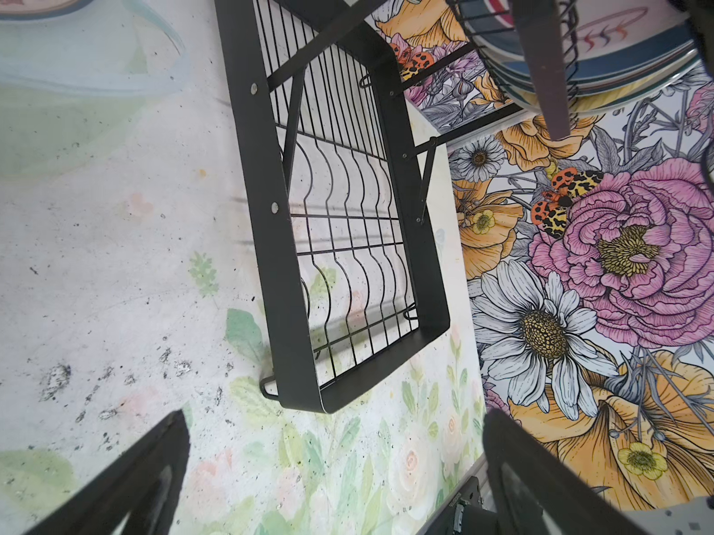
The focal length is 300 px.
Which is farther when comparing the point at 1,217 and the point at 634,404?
the point at 634,404

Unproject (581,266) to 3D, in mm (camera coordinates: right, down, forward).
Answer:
(490, -4, 694)

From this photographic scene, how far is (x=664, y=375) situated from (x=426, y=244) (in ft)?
1.792

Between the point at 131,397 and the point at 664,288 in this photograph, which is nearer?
the point at 131,397

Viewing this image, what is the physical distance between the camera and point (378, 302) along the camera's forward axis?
42.6 centimetres

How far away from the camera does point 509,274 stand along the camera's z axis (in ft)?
2.552

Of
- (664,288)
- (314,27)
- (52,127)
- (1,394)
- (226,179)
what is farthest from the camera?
(664,288)

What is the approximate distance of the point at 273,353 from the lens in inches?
9.73

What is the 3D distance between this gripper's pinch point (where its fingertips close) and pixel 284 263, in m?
0.155

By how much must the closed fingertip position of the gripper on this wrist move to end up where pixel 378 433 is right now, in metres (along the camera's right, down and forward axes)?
(0.032, 0.146, 0.292)

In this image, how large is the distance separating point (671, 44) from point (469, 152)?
684 mm

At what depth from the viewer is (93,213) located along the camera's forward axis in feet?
0.610

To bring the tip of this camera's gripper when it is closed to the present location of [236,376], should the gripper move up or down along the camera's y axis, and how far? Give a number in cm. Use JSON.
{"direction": "down", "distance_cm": 3.7}

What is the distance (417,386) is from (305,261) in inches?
11.13

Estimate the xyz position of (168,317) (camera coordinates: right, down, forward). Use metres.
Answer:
(-0.139, 0.034, 0.214)

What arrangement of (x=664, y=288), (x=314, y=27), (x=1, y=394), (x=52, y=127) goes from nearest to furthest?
(x=1, y=394) < (x=52, y=127) < (x=314, y=27) < (x=664, y=288)

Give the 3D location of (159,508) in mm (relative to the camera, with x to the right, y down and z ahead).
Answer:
(-53, 60, 78)

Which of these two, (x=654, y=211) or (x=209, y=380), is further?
(x=654, y=211)

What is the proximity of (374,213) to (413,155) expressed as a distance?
4.12 inches

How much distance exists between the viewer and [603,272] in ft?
2.204

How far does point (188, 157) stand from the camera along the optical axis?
243mm

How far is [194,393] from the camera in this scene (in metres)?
0.220

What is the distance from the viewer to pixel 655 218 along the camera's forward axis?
2.066 feet

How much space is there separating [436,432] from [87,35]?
0.601 meters

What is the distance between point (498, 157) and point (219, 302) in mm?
806

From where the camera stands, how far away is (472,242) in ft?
2.754

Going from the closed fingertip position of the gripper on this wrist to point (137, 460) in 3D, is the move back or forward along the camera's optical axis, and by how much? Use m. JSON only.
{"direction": "back", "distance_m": 0.026}
